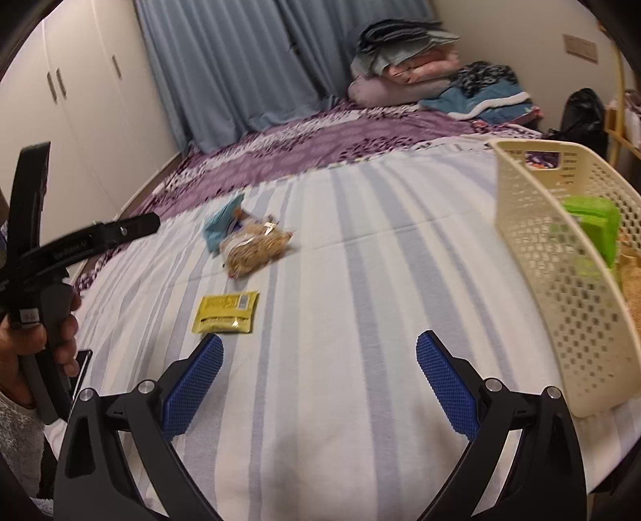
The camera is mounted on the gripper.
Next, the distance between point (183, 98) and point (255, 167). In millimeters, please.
934 mm
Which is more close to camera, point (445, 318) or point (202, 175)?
point (445, 318)
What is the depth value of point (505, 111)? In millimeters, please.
697 mm
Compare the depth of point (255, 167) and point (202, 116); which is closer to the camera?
point (255, 167)
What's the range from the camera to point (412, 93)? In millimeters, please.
1005 mm
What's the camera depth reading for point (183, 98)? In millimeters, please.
1117 mm
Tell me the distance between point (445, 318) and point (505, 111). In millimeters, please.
1133 mm
